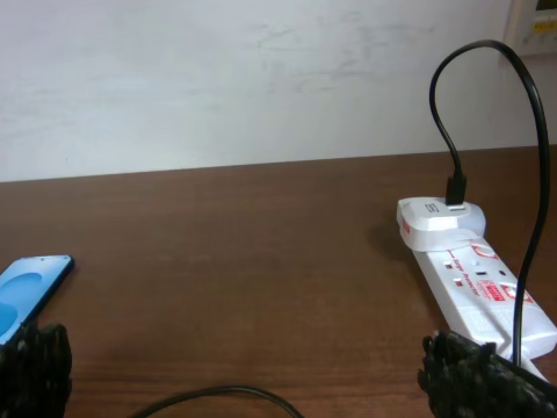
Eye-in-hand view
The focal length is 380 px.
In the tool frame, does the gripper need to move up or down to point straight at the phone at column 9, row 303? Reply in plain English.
To aim directly at the phone at column 9, row 303, the end effector must shift, in its own frame, down.
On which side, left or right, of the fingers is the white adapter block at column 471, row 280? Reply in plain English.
To reach the white adapter block at column 471, row 280, the hand has to go right.
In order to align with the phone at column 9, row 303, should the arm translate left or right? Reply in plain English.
For alignment with the phone at column 9, row 303, the direction of travel is left.
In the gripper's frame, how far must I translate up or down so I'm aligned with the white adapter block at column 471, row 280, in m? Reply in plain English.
The TCP, moving up or down in gripper coordinates to center on the white adapter block at column 471, row 280, needs to go 0.112 m down.
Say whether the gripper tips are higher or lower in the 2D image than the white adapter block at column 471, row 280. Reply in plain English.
The gripper tips are lower in the 2D image.
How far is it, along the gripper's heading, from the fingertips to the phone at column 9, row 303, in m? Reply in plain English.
The along-axis distance from the fingertips to the phone at column 9, row 303 works out to 0.220 m.
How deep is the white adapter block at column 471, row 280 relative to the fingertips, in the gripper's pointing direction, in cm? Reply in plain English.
The fingertips would draw even with the white adapter block at column 471, row 280 after a forward move of 18.7 cm.
